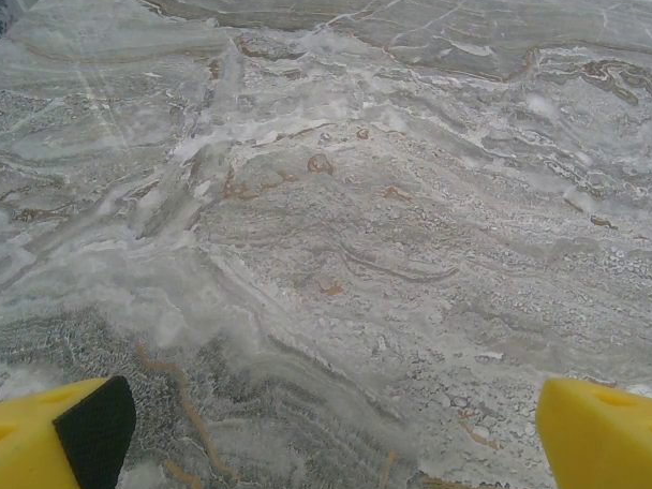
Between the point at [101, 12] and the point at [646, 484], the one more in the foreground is the point at [646, 484].
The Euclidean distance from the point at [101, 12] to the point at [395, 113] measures 0.250 m.
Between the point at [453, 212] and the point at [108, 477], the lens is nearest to the point at [108, 477].
